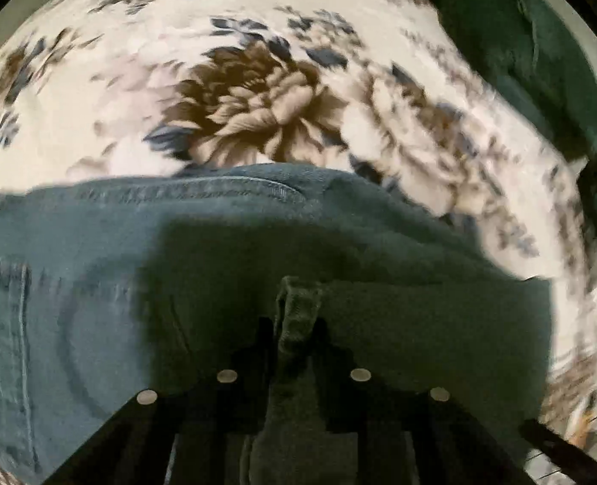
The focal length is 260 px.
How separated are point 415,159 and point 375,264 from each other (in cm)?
11.0

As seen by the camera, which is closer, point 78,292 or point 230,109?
point 78,292

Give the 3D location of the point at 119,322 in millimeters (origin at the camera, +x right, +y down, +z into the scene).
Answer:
(-101, 44, 118)

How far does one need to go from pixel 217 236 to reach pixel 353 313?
85mm

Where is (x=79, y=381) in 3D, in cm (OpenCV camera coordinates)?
(-14.0, 8.7, 10.6)

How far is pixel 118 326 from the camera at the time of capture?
11.8 cm

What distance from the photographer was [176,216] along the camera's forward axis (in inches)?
5.57

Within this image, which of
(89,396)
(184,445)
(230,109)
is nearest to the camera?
(184,445)

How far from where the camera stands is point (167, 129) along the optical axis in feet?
0.505

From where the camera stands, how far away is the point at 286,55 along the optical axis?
205 mm

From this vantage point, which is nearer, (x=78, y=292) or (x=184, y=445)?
(x=184, y=445)

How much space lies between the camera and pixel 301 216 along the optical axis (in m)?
0.155

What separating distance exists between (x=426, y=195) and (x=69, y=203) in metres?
0.267

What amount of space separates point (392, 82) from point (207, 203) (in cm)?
23.8

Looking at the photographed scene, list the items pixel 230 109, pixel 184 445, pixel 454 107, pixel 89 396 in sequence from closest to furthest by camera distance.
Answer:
pixel 184 445, pixel 89 396, pixel 230 109, pixel 454 107

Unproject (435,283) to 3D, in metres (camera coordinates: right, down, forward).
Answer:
(0.091, 0.026, 0.157)

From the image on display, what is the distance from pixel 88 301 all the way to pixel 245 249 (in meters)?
0.106

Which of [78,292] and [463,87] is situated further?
[463,87]

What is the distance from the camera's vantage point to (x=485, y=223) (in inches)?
8.18

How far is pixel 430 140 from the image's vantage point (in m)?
0.220

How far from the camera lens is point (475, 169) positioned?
0.761 feet

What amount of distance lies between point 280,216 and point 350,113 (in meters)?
0.115

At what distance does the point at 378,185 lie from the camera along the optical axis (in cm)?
17.7
